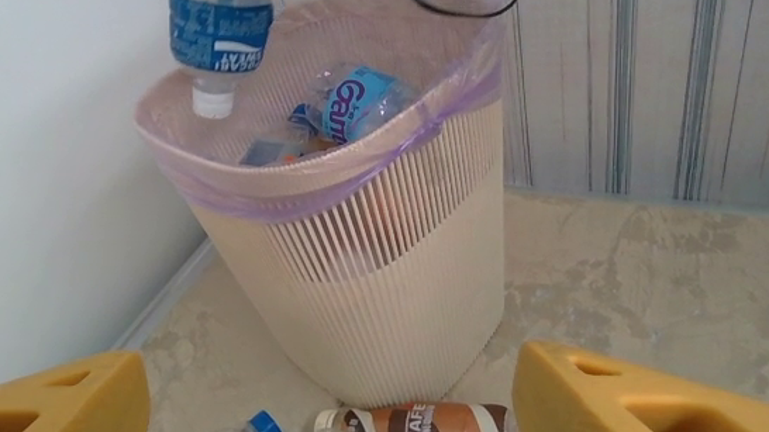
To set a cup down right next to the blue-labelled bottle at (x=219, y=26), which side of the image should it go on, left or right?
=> Left.
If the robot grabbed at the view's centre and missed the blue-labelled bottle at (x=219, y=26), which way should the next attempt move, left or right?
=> Left.
